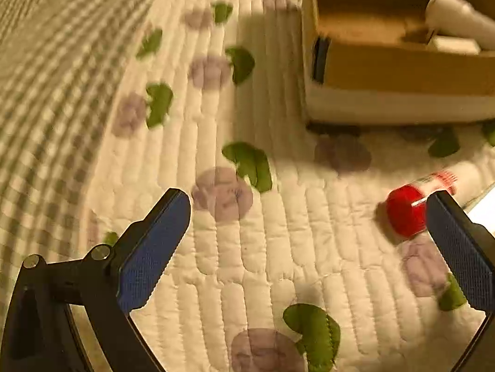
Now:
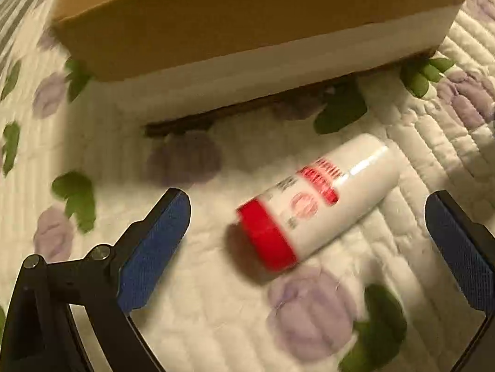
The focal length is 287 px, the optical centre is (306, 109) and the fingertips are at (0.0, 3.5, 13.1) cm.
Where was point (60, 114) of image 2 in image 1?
[226, 93]
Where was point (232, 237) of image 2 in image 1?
[379, 211]
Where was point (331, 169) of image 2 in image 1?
[452, 176]
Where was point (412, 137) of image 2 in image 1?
[485, 171]
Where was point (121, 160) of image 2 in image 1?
[290, 143]
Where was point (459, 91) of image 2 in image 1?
out of view
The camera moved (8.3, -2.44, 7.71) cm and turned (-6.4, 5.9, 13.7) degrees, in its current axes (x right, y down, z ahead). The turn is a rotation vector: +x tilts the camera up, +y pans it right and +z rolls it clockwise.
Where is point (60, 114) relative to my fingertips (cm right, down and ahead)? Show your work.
In image 1: (226, 93)
Lens distortion: too large to triangulate
Depth by eye: about 15.4 cm
Right of the camera: about -18.3 cm
Down from the camera: about 0.3 cm
Offset = (right, down, depth) - fingertips = (-18.3, 0.3, 15.4) - (0.0, 3.5, 13.1) = (-18.3, -3.2, 2.3) cm
Between the fingers? no
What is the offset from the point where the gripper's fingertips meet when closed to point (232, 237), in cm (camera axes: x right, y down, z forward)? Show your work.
In image 1: (379, 211)
Lens distortion: too large to triangulate
Depth by eye: about 12.9 cm
Right of the camera: about -3.7 cm
Down from the camera: about 6.3 cm
Offset = (right, down, depth) - fingertips = (-3.7, 6.3, 12.9) - (0.0, 3.5, 13.1) = (-3.7, 2.8, -0.2) cm
Between the fingers? no
